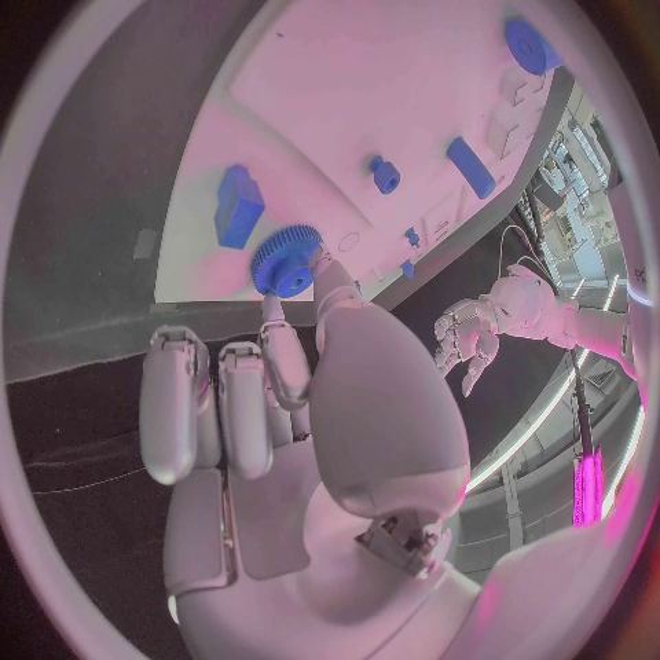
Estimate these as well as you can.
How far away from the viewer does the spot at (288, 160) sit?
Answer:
Along the camera's viewing axis, the spot at (288, 160) is 7.6 cm out.
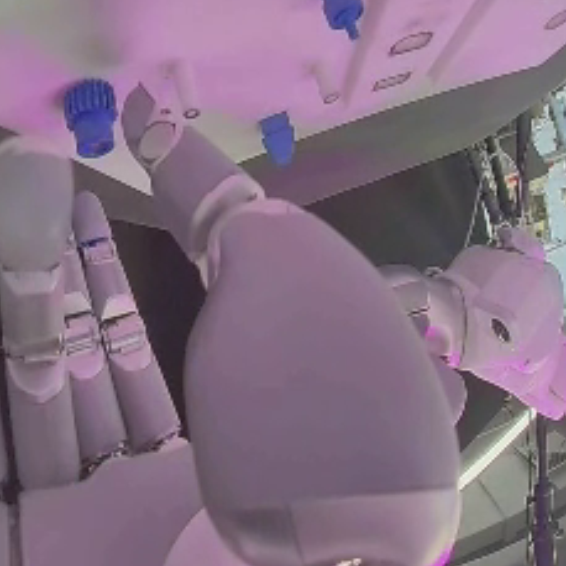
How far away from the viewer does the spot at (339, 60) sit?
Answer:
Along the camera's viewing axis, the spot at (339, 60) is 17.0 cm out.
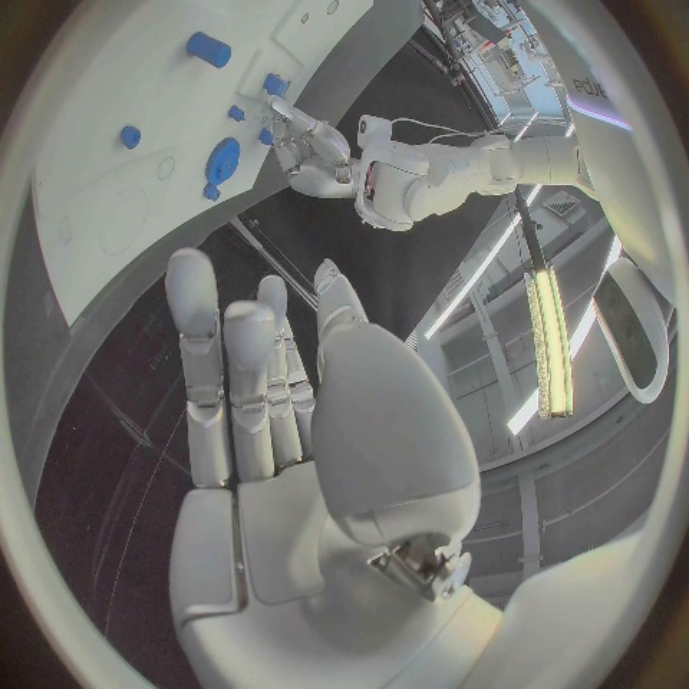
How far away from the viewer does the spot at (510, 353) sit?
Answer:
Along the camera's viewing axis, the spot at (510, 353) is 203.5 cm out.
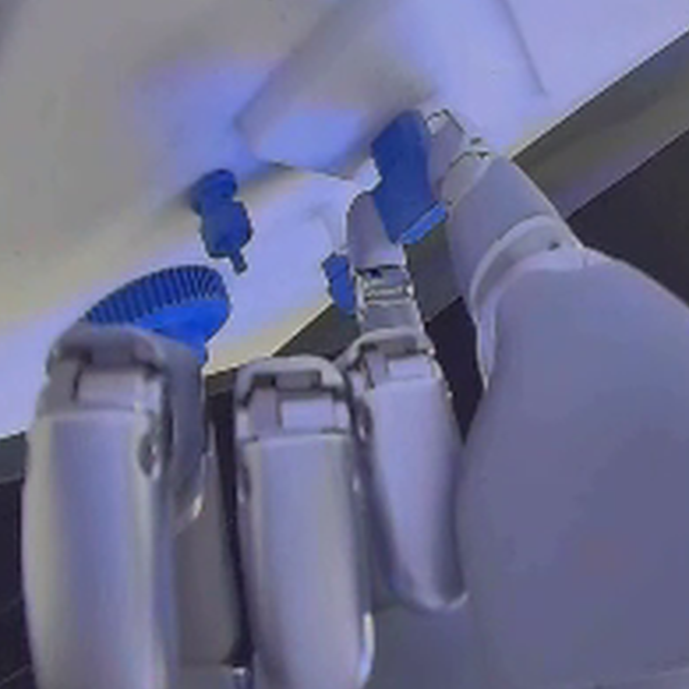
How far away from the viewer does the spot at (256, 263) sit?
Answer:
Along the camera's viewing axis, the spot at (256, 263) is 19.9 cm out.
